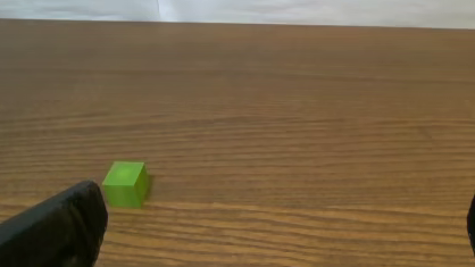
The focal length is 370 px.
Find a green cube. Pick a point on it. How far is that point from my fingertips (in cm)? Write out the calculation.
Where the fingertips would meet: at (285, 204), depth ≈ 9.9 cm
Green cube: at (125, 184), depth ≈ 30.2 cm
Forward = object depth − fingertip depth = 30.2 − 9.9 = 20.3 cm
Right of the fingertips ≈ -13.0 cm
Down from the fingertips ≈ 4.6 cm
Total distance = √(forward² + right² + down²) = √(20.3² + (-13.0)² + 4.6²) = 24.5 cm
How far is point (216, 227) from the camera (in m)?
0.296
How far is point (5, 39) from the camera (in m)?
0.581
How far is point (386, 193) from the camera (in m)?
0.329
